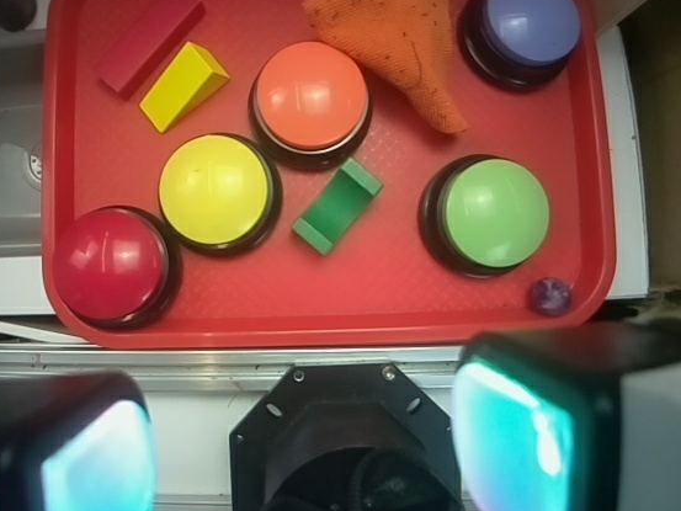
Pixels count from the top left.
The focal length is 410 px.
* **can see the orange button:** yes
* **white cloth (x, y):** not in frame
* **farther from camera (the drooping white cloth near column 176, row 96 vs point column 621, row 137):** no drooping white cloth in this image
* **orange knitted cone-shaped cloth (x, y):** column 406, row 27
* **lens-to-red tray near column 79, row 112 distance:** 28 cm
